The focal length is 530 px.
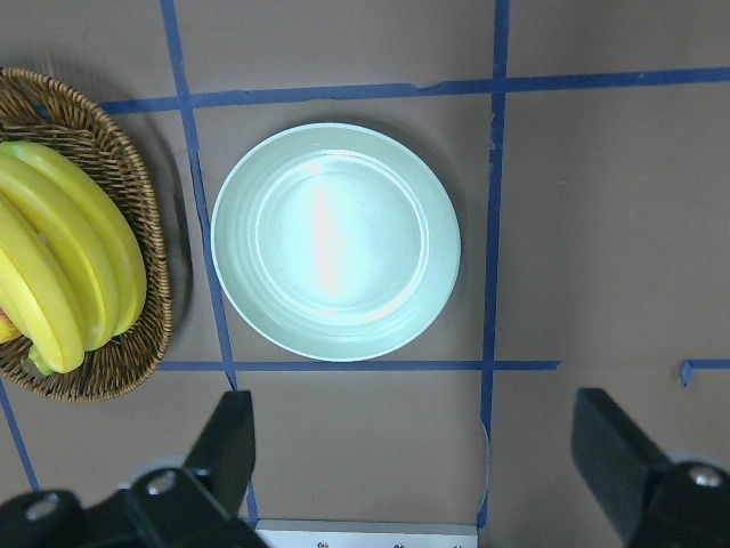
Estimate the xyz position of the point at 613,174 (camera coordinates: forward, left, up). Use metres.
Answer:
(0.406, -0.182, 0.075)

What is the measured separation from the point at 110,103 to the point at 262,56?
129 mm

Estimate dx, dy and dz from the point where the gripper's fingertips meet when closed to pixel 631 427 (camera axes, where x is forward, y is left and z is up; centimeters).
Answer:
(-3.9, -4.7, 0.4)

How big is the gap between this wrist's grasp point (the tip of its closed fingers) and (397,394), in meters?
0.342

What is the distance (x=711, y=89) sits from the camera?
1.244 ft

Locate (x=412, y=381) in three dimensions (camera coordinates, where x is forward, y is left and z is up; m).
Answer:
(0.487, -0.035, -0.100)

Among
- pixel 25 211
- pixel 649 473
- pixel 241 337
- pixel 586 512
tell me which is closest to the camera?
pixel 649 473

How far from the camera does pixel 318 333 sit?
18.03 inches

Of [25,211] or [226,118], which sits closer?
[25,211]

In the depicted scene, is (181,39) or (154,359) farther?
(154,359)

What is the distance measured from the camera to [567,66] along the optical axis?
38.1cm

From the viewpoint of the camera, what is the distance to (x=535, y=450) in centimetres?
50.5

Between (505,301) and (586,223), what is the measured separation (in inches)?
3.56

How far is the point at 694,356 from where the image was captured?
457 millimetres

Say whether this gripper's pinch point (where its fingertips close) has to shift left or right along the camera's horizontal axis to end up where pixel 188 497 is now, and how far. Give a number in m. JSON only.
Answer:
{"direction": "left", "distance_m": 0.044}

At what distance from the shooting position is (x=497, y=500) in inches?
20.89

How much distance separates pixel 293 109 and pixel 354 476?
1.163ft

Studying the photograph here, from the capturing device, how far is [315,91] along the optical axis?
0.400 m

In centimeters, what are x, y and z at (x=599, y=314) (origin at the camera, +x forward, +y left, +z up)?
(44.9, -19.0, -3.5)

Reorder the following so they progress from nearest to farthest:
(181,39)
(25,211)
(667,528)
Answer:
1. (667,528)
2. (25,211)
3. (181,39)

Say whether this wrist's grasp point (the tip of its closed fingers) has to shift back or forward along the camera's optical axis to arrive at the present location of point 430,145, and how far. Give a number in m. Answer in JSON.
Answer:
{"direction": "forward", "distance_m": 0.249}

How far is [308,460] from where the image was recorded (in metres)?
0.530

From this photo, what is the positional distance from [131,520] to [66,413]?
0.526 meters

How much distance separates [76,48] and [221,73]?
0.370 feet

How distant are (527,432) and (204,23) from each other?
439 mm

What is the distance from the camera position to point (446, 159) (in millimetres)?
411

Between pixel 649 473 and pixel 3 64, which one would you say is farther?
pixel 3 64
